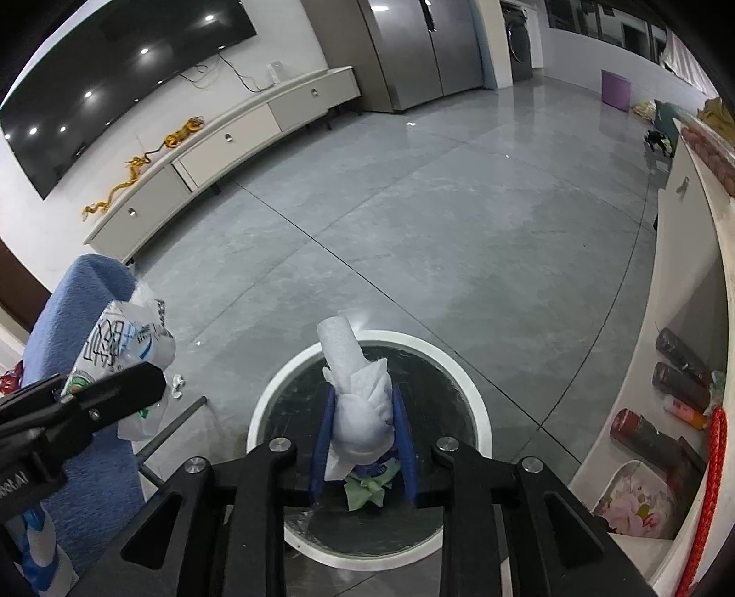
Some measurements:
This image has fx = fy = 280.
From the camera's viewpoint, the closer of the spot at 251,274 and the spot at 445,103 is the spot at 251,274.
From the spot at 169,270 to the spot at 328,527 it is 129.9 centimeters.
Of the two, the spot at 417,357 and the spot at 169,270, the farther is the spot at 169,270.
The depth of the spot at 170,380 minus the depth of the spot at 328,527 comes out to 47.9 centimeters.
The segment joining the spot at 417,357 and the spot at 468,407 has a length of 7.8 centimeters.
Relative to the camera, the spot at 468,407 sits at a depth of 24.7 centimeters.
